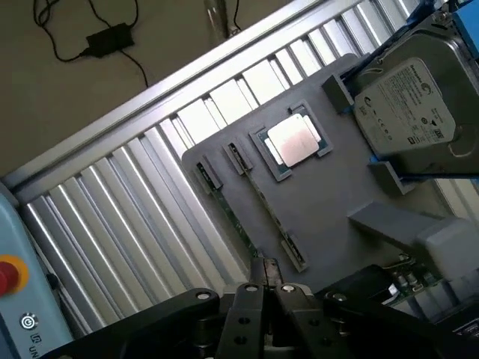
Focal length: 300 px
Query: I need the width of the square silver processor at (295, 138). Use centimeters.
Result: 5 centimeters
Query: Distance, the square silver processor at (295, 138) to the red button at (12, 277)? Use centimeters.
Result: 29 centimeters
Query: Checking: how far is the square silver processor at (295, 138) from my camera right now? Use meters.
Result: 0.28 meters
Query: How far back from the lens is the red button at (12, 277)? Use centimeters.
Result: 26 centimeters
